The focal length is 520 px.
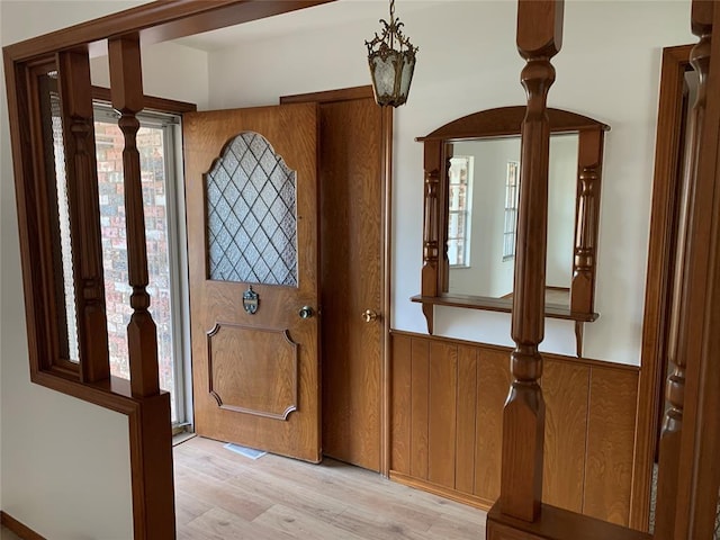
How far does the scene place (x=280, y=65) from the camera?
296 cm

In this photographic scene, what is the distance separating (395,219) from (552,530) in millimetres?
1824

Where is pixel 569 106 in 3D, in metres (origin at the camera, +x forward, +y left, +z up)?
(2.19, -0.88, 0.69)

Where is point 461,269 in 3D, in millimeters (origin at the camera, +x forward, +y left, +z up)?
(2559, -502, 3)

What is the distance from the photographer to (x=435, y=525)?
2.46m

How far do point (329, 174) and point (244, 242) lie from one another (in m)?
0.64

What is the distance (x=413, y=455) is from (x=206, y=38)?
2.58 metres

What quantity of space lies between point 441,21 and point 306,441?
2.33 metres

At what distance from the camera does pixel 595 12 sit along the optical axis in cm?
210

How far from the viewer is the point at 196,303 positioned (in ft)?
10.6

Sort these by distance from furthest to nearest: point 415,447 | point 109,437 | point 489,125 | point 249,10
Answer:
point 415,447
point 489,125
point 109,437
point 249,10

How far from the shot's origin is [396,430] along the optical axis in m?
2.81

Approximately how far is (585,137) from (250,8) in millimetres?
1426

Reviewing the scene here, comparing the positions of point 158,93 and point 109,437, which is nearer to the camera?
point 109,437

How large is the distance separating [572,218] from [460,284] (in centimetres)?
61

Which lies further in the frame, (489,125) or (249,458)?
(249,458)

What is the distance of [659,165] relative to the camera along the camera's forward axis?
201cm

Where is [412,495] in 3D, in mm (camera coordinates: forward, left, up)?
(2713, -274, -1180)

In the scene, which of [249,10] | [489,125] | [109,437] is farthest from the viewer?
[489,125]

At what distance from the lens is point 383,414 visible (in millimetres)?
2834

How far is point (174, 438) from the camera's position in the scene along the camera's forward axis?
333cm

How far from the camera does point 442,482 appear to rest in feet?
8.85
